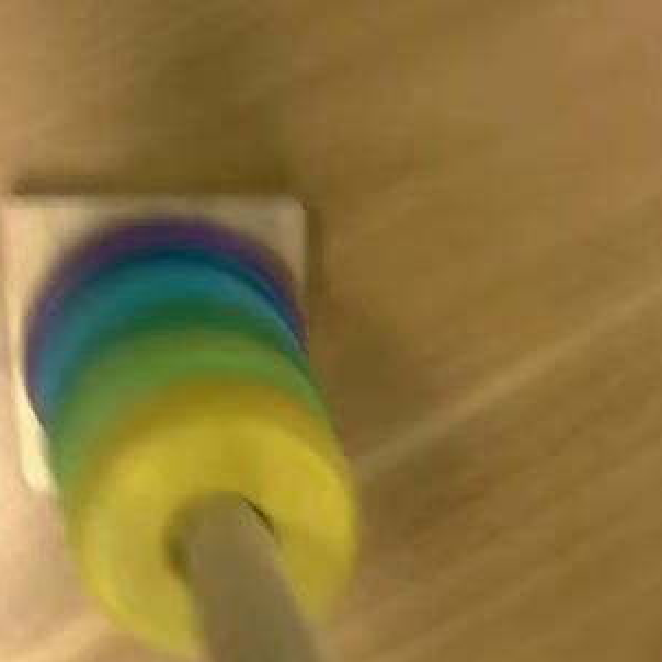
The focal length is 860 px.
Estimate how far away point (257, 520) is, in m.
0.14
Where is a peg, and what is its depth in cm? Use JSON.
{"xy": [255, 649], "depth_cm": 10.2}
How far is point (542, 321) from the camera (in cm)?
29.6
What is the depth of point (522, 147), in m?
0.28
